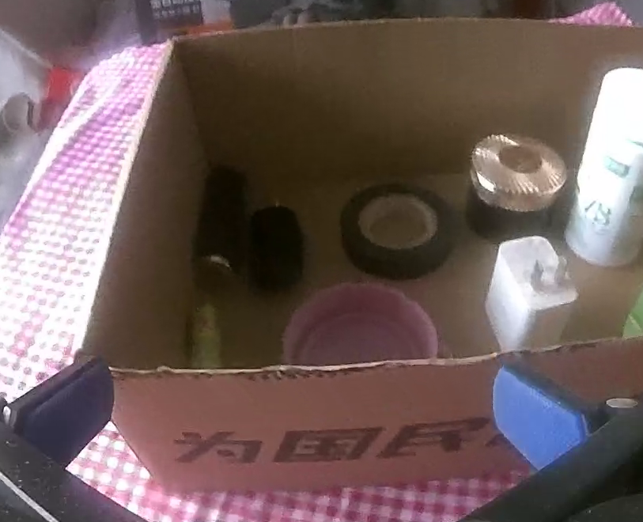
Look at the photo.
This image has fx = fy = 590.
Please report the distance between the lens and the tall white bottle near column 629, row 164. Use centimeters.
Around 25.7 centimeters.
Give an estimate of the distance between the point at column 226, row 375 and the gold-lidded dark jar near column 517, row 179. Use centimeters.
Around 20.6 centimeters.
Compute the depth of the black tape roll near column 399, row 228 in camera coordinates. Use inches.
Around 12.8 inches.
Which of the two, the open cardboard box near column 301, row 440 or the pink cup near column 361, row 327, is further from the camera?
The pink cup.
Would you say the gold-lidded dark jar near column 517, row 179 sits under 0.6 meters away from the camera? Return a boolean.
True
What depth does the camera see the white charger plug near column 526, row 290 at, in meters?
Around 0.246 meters.
